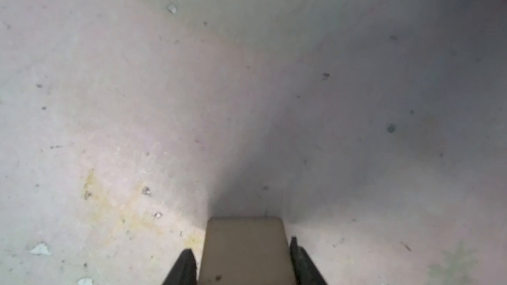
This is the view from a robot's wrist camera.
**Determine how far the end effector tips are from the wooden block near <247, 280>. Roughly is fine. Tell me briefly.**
Distance from the claw tips to the wooden block near <247, 280> is estimated at 2 centimetres.

